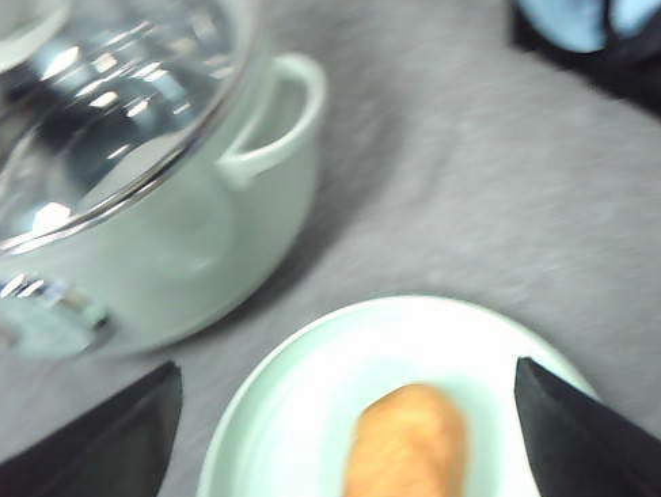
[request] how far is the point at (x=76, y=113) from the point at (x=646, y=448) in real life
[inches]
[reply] They're about 17.3 in apart.
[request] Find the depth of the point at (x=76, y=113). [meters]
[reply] About 0.443 m from the camera.
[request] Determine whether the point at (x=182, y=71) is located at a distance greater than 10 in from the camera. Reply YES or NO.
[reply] YES
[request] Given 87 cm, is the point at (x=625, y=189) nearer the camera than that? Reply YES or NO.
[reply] YES
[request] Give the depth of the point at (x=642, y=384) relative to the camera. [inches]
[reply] 12.2 in, roughly.
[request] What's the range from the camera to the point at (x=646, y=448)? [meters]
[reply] Its depth is about 0.088 m.
